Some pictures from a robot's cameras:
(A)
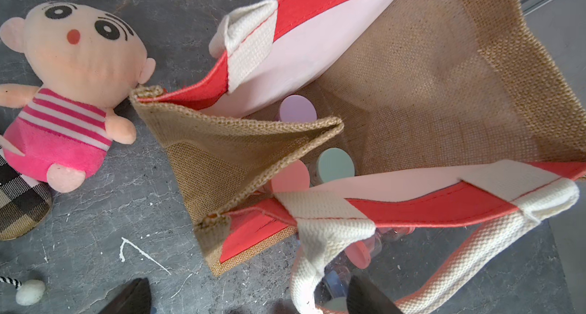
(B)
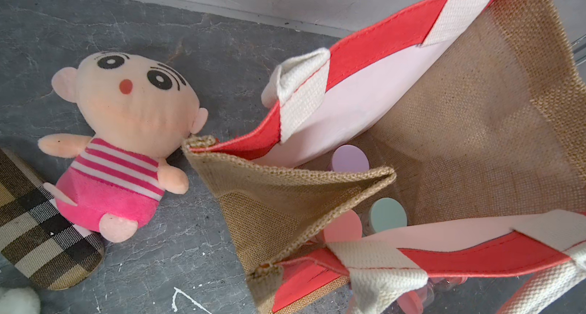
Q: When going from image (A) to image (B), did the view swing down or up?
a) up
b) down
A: a)
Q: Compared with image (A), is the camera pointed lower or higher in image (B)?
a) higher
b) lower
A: a)
